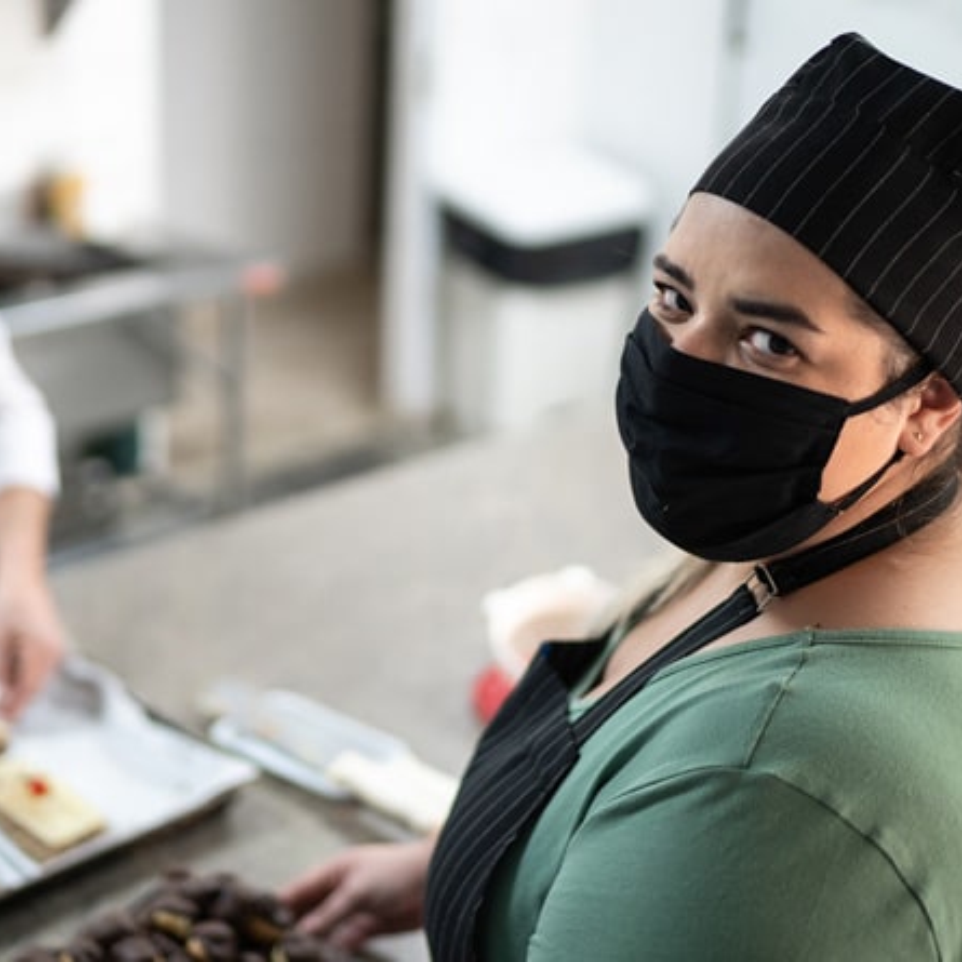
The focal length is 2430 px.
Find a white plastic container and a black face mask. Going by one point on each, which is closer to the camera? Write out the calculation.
White plastic container: at (537, 279), depth ~ 484.1 cm
Black face mask: at (731, 450), depth ~ 157.7 cm
Comparison: 157.7 < 484.1
Answer: black face mask
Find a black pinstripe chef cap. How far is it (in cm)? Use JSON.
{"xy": [900, 210], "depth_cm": 151.5}
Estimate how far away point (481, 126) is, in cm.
513.3
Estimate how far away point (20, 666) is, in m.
2.30
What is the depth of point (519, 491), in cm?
285.4
